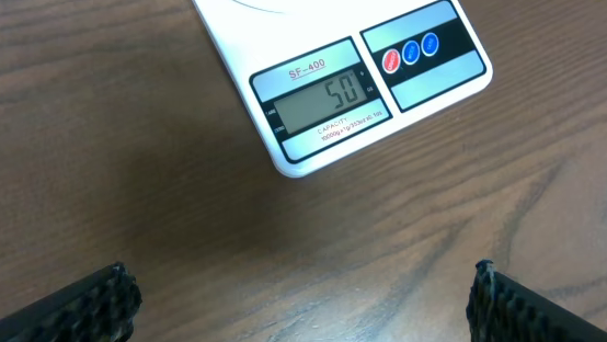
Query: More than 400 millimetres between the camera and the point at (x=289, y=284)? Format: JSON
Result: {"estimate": false}
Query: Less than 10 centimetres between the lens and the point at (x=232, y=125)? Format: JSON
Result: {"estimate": false}
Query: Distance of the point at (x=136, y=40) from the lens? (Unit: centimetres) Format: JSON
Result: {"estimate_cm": 21.8}
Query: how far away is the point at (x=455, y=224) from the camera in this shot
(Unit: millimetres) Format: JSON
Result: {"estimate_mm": 208}
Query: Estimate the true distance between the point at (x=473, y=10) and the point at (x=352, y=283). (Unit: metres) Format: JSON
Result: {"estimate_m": 0.206}
